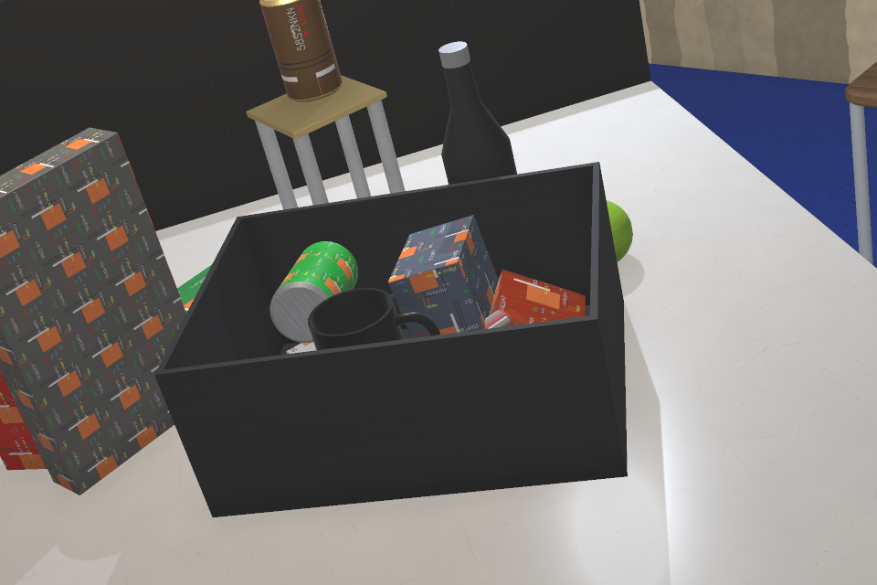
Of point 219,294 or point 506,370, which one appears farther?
point 219,294

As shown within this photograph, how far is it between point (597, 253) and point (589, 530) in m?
0.247

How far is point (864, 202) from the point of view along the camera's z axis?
2.741 metres

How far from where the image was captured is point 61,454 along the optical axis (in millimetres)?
1272

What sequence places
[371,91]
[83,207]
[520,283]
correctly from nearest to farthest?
[83,207], [520,283], [371,91]

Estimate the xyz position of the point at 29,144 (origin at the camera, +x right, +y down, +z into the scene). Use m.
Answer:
(-0.571, -0.206, 1.764)

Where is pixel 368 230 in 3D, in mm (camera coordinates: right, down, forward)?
(-76, -67, 1370)

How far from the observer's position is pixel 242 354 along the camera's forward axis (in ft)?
4.369

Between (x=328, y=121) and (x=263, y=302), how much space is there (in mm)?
214

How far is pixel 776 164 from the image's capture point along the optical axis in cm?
340.2

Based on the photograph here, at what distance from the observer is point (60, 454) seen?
4.170 ft

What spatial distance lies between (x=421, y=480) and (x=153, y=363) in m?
0.348

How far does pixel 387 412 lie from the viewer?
1.126 metres

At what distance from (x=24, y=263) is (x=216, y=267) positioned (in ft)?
0.627

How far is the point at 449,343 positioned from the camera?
1079 millimetres

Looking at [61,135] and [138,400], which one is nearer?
[138,400]

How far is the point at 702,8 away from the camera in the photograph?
395.2 cm
